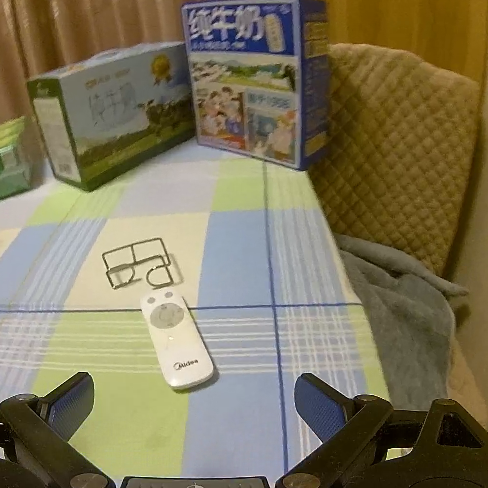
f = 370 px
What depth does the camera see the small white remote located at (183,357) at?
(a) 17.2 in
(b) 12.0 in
(b) 12.0 in
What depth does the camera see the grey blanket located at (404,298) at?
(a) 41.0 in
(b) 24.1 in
(b) 24.1 in
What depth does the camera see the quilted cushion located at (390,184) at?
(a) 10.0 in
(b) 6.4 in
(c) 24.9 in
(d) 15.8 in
(c) 24.9 in
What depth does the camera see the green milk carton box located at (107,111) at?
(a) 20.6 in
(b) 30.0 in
(a) 20.6 in
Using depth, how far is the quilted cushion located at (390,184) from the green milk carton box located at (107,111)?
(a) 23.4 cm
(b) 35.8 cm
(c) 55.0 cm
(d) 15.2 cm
(c) 55.0 cm
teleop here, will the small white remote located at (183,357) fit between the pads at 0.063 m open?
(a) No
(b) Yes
(b) Yes
